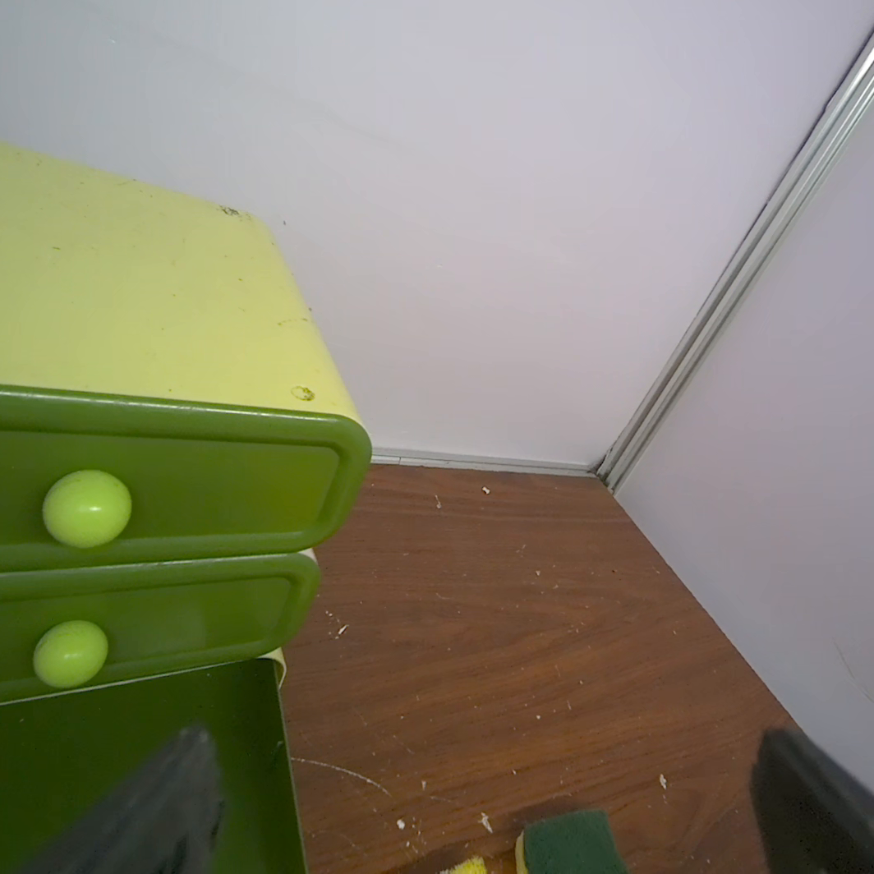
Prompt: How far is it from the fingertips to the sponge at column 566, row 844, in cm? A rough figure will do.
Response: approx 32 cm

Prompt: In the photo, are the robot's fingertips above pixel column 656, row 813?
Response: yes

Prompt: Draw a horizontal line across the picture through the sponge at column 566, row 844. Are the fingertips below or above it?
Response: above

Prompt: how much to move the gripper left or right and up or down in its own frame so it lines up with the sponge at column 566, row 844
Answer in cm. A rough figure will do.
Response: right 5 cm, down 28 cm

